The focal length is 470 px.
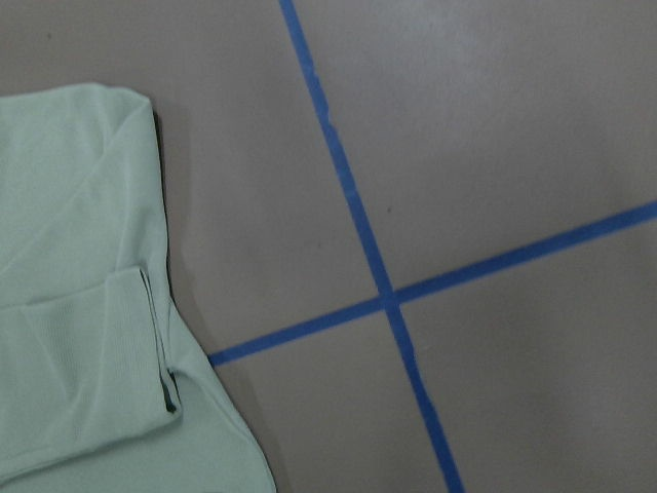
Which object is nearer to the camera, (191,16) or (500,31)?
(500,31)

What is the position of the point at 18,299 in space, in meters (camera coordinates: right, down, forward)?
(-0.267, 0.047, 0.407)

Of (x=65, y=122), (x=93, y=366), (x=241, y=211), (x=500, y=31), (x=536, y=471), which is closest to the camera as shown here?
(x=536, y=471)

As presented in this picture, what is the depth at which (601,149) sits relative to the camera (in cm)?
28.3

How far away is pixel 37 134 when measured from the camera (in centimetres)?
41.9

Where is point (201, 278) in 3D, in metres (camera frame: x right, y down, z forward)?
(-0.096, 0.025, 0.357)

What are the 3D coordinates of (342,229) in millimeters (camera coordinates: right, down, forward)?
(9, -11, 327)

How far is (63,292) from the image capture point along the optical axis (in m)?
0.39

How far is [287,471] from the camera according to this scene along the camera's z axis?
1.061 ft

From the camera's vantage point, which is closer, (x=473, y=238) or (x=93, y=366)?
(x=473, y=238)

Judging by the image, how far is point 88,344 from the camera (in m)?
0.38

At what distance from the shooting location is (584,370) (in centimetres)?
27.6

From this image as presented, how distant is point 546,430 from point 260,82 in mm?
303

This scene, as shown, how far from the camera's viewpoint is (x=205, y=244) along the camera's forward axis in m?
0.36

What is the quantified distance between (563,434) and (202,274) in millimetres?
261

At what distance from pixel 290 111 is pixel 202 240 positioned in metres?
0.12

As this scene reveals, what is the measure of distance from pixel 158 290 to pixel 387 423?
194 mm

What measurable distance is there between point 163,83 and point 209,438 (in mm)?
276

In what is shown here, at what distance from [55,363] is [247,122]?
0.25 meters

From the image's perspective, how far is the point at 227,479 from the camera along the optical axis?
334 mm

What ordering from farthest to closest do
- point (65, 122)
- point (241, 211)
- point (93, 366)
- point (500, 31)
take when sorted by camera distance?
1. point (65, 122)
2. point (93, 366)
3. point (241, 211)
4. point (500, 31)

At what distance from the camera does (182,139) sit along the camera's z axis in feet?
1.22
